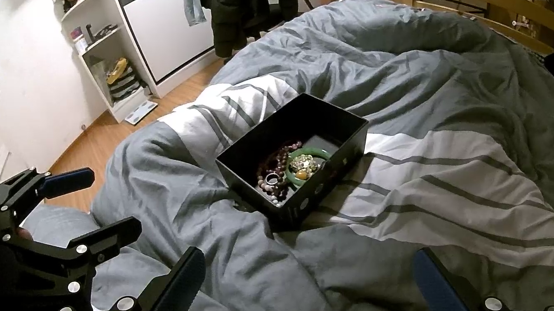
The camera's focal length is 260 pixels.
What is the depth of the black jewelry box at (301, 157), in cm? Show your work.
Actual span ≈ 13.3 cm
Endpoints: (263, 120), (333, 187)
Span in pixels = sqrt((333 - 263)^2 + (187 - 120)^2) = 97 px
Distance = focal length * actual span / span in pixels = 260 * 13.3 / 97 = 35.6 cm
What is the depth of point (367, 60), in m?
0.497
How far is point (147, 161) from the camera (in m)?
0.278
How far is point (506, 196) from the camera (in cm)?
24.9
